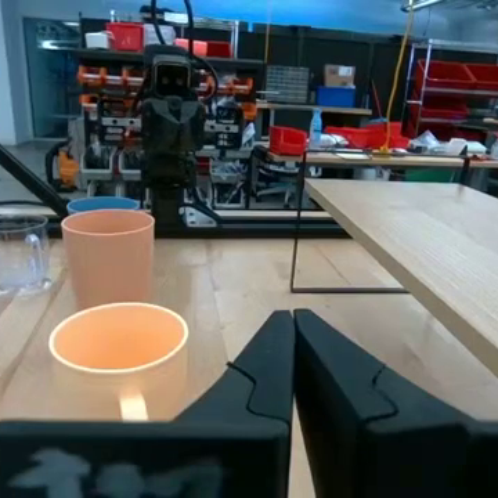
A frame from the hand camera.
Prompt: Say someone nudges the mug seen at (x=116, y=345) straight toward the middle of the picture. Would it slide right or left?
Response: right

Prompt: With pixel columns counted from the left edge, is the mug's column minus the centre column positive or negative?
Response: negative

